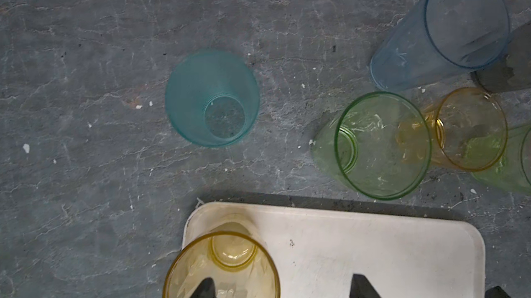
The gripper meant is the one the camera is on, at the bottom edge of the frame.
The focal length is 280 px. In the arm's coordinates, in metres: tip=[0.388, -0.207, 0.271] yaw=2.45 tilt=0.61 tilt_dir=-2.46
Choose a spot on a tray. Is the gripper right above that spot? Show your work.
Tray: at (419, 258)
Where the gripper would land: (255, 210)
Error right in the image ≈ 0.212 m
Error up in the image ≈ -0.063 m
Image right, in the arm's axes = (cos(yaw), sin(yaw)) = (cos(2.45), sin(2.45)) = (-0.770, 0.638)
Image up, in the arm's axes = (-sin(yaw), cos(yaw)) = (-0.638, -0.770)
Move = error right × image right + error up × image up = 0.212 × (-0.770, 0.638) + (-0.063) × (-0.638, -0.770) = (-0.123, 0.184) m
New position = tip + move = (0.388, -0.207) + (-0.123, 0.184) = (0.265, -0.023) m
Distance to move = √((-0.123)² + 0.184²) = 0.221 m
Lined up (within 0.02 m)? 0.221 ≥ 0.02, so no
